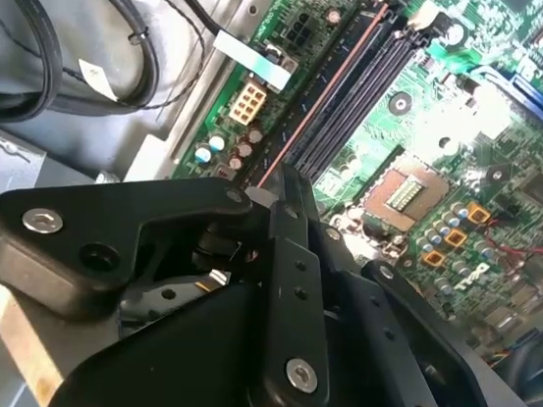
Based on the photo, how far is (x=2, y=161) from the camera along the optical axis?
0.160 m

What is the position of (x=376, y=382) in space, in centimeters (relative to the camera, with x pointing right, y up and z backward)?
(1.9, -3.2, -7.0)

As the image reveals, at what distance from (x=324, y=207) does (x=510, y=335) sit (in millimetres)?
160

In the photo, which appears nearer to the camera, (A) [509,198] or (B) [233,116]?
(B) [233,116]

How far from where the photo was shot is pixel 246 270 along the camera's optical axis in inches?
4.12

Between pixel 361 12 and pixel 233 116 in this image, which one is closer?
pixel 361 12

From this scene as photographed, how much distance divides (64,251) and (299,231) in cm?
6.1

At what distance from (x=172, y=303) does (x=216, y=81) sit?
157 mm

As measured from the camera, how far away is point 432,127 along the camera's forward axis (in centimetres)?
20.2

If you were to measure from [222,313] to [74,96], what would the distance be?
0.164 m

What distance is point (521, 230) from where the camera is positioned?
0.238m

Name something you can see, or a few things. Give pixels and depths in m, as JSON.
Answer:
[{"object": "ram", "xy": [319, 100], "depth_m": 0.160}]

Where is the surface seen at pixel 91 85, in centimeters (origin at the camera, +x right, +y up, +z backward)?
(-8.9, 5.8, -19.0)

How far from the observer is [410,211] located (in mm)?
226

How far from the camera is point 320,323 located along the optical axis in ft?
0.249

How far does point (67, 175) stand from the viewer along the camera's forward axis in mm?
209

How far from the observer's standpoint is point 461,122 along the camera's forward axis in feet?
0.661

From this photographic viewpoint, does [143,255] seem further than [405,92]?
No
